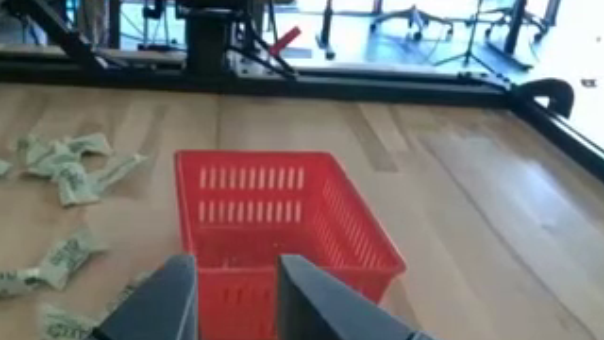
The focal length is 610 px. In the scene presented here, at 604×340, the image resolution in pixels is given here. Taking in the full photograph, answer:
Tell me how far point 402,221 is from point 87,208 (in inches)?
9.40

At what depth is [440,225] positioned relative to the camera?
1.599 feet

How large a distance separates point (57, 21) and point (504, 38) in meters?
3.59

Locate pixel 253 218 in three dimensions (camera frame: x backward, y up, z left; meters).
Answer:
(-0.442, -0.034, 0.036)

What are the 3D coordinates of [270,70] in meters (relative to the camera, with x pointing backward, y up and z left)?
(-0.758, 0.120, 0.040)

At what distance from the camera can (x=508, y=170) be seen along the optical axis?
0.60 m

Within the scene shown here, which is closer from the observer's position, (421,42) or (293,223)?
(293,223)

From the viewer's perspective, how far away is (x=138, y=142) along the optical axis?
571 mm

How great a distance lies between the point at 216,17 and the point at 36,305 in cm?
44.7

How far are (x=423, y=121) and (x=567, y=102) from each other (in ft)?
0.58

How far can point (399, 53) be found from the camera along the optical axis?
3.57 metres

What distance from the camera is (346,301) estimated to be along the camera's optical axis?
3.53 inches

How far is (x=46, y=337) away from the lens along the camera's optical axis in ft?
1.01

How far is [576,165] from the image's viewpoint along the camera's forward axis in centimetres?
63.5

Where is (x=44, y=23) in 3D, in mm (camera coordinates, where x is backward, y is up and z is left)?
(-667, 168, 293)

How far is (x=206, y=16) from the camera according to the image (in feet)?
2.27

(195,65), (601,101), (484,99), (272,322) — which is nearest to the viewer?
(272,322)

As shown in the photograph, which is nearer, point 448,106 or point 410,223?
point 410,223

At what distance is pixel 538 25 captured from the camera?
13.194 ft

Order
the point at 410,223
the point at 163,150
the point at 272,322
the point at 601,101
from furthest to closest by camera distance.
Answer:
the point at 601,101 > the point at 163,150 > the point at 410,223 > the point at 272,322

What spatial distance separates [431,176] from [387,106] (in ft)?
0.64

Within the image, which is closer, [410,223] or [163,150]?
[410,223]

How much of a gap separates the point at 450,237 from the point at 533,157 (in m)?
0.21
